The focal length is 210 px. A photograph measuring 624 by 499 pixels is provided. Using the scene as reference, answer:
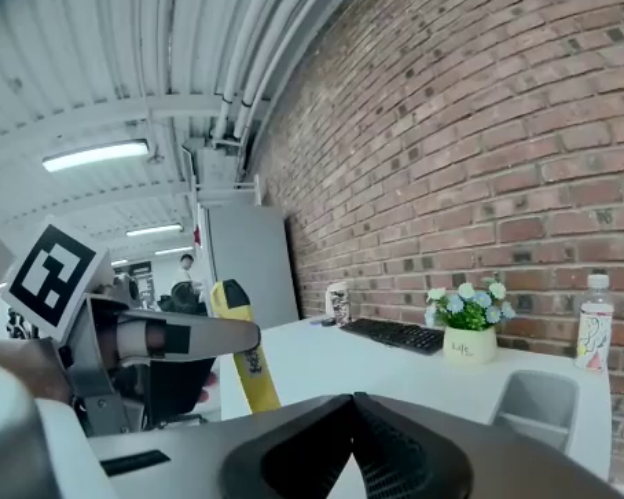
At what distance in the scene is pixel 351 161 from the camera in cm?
87.3

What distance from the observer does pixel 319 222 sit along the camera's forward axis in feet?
3.769

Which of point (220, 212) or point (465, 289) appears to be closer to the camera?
point (465, 289)

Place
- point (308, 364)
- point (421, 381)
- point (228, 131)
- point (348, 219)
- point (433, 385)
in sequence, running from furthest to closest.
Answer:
1. point (228, 131)
2. point (348, 219)
3. point (308, 364)
4. point (421, 381)
5. point (433, 385)

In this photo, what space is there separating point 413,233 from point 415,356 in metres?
0.377

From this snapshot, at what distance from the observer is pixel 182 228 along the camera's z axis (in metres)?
4.246

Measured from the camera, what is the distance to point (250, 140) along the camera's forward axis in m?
2.509

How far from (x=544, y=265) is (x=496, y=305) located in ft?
0.505

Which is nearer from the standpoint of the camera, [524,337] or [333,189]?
[524,337]

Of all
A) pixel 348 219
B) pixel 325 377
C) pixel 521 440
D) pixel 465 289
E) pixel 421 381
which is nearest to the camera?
pixel 521 440

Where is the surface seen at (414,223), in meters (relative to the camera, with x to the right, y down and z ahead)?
(0.313, -0.091, 0.604)

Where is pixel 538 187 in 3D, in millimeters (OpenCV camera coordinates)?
(459, -162, 288)

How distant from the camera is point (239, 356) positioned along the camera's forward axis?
0.160 m

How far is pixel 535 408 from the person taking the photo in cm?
11.2

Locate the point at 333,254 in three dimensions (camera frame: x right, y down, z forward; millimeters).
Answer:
(105, 26, 1050)

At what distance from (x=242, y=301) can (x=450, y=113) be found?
0.669m

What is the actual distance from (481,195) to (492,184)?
0.038 metres

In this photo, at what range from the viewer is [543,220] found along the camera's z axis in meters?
0.280

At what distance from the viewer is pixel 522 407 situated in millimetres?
125

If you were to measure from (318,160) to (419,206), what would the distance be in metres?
0.702

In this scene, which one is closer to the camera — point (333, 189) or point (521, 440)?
point (521, 440)

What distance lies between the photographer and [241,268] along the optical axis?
51.18 inches

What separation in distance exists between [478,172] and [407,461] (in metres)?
0.591
